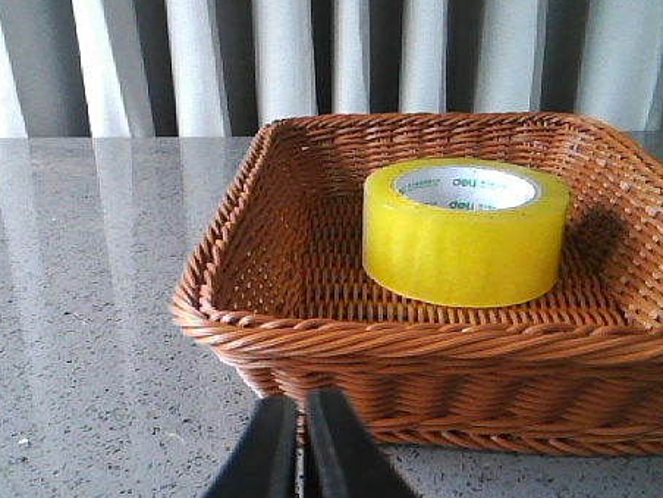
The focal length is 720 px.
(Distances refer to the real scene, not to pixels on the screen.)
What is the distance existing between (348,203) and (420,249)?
0.550 ft

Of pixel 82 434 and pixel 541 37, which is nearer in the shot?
pixel 82 434

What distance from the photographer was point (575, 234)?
469 mm

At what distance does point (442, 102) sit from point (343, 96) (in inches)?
4.10

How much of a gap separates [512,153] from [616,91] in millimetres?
279

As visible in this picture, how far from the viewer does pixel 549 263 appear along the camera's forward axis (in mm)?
393

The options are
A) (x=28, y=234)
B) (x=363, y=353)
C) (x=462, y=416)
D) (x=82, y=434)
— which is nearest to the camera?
(x=363, y=353)

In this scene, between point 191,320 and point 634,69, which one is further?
point 634,69

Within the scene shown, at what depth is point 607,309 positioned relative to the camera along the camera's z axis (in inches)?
15.10

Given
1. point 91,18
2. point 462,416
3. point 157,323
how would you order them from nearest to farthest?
1. point 462,416
2. point 157,323
3. point 91,18

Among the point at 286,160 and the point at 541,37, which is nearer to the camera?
the point at 286,160

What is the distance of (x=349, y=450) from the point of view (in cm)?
9.0

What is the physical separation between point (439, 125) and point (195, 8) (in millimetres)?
323

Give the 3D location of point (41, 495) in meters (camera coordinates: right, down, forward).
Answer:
(-0.110, 0.094, 0.272)

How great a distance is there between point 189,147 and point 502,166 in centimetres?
37.6

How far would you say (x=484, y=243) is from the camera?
367 millimetres

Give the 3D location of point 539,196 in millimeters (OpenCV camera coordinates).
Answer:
(113, -29, 395)

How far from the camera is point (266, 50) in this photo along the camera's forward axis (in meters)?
0.754

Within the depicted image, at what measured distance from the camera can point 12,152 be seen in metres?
0.724

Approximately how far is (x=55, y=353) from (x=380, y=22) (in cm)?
51.4

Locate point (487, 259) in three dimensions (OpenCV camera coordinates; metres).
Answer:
(0.080, 0.005, 0.371)

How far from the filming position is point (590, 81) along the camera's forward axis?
761mm

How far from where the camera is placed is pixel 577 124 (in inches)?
20.68
